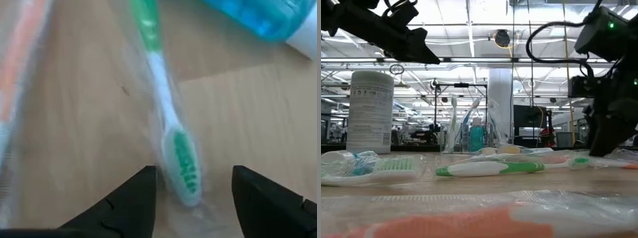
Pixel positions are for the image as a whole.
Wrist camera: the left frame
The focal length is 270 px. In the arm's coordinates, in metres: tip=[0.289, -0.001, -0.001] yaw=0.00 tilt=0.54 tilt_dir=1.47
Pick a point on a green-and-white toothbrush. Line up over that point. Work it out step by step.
Green-and-white toothbrush: pixel (165, 105)
Going straight down, the gripper lands at: (192, 175)
Offset right in the image ≈ -0.012 m
Offset up in the image ≈ 0.030 m
Image right, in the arm's axes = (cos(yaw), sin(yaw)) = (cos(0.00), sin(0.00)) = (1.000, 0.000)
Image up, in the arm's axes = (-sin(yaw), cos(yaw)) = (0.000, 1.000)
Move = offset right * image right + offset up * image up = -0.012 * (1.000, 0.000) + 0.030 * (0.000, 1.000) = (-0.012, 0.030) m
Goal = tip + move = (0.289, -0.001) + (-0.012, 0.030) = (0.277, 0.029) m
Length of the move = sqrt((-0.012)^2 + 0.030^2) = 0.032 m
Lined up to begin with (within 0.02 m)? 0.032 >= 0.02, so no
